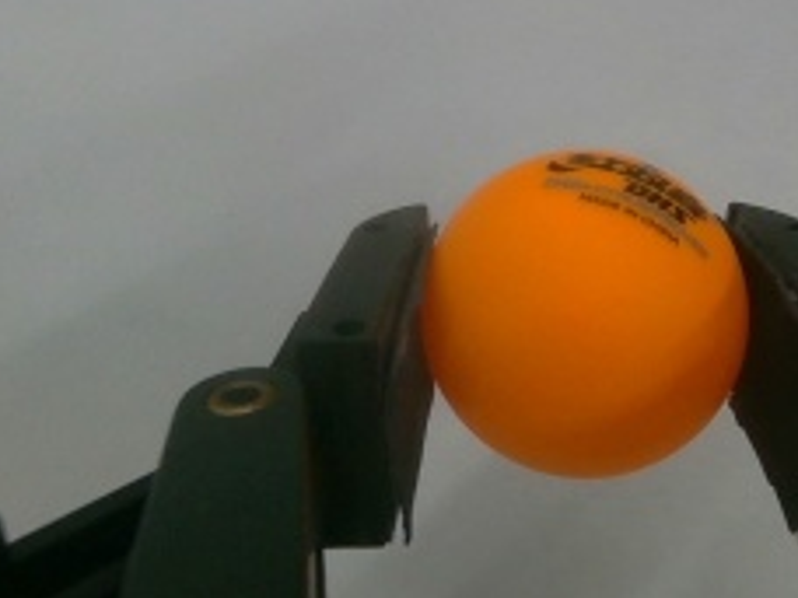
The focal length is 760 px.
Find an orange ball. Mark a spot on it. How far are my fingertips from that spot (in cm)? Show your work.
Where the fingertips would meet: at (569, 270), depth ~ 11.4 cm
Orange ball: at (582, 302), depth ~ 7.2 cm
Ahead = object depth - fingertip depth = 7.2 - 11.4 = -4.2 cm
Right of the fingertips ~ -0.2 cm
Down from the fingertips ~ 0.0 cm
Straight-line distance = sqrt(ahead**2 + right**2 + down**2) = sqrt((-4.2)**2 + (-0.2)**2 + 0.0**2) = 4.2 cm
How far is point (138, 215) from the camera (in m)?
0.183
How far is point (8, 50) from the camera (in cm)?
20.1
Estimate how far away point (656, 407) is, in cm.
7.8
